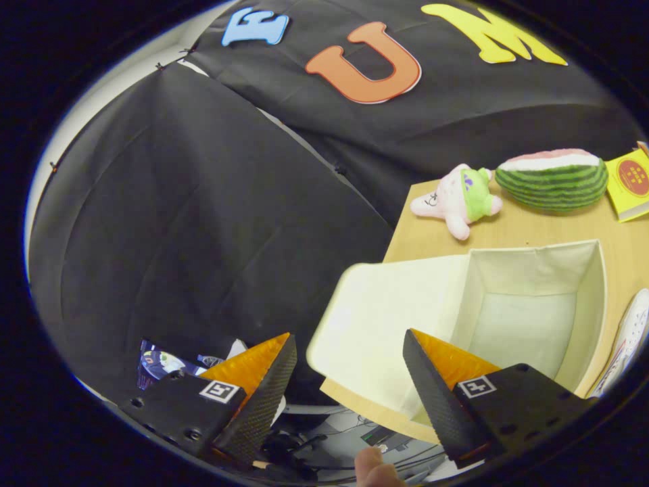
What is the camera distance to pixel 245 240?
80.0cm

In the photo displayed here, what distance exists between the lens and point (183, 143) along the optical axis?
2.102 feet

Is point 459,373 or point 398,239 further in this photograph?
point 398,239

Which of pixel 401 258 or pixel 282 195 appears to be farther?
pixel 282 195

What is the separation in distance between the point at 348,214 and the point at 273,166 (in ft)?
1.25

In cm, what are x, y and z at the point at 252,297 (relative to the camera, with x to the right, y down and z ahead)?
(-30.0, 25.0, 83.8)

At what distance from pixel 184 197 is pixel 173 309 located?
1.647ft

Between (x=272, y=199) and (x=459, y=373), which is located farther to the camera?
(x=272, y=199)

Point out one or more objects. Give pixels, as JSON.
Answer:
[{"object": "worktop", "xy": [633, 253]}]

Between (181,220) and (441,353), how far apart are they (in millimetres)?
874

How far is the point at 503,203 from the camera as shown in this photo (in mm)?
412

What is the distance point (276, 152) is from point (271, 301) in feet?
2.27

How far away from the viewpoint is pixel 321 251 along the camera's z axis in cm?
91.5

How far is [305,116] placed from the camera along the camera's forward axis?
69.6cm

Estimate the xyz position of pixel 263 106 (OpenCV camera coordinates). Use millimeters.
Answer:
(-276, -662, 717)

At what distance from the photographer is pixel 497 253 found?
22.6 centimetres

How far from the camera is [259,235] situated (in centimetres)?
81.8

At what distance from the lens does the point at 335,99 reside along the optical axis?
0.58m
